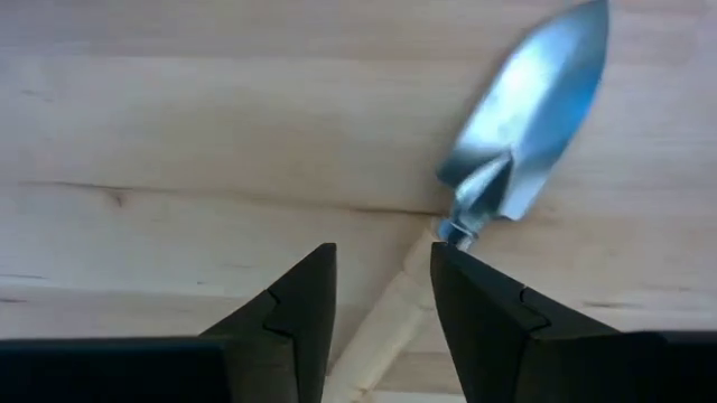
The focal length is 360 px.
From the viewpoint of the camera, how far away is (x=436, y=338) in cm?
14.5

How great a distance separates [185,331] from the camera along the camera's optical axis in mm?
154

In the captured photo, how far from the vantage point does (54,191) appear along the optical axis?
13.5 centimetres

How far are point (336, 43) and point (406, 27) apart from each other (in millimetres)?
21

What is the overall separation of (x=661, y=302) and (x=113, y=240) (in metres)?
0.21

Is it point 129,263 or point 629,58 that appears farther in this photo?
point 129,263

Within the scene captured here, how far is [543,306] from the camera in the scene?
2.63 inches

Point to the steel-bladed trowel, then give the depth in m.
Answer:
[527, 112], 0.109 m

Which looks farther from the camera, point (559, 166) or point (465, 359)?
point (559, 166)

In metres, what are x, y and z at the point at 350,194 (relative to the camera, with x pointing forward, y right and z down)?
(0.126, -0.002, -0.001)

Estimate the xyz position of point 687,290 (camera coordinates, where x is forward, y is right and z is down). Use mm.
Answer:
(129, 119, 33)

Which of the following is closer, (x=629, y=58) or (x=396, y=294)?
(x=629, y=58)

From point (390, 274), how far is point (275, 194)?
5.2 centimetres

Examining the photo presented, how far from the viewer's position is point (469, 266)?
0.09m

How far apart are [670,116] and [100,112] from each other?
183mm

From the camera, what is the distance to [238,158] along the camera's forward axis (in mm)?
125

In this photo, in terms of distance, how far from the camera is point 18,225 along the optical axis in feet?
0.46

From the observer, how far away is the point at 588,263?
12.8 centimetres
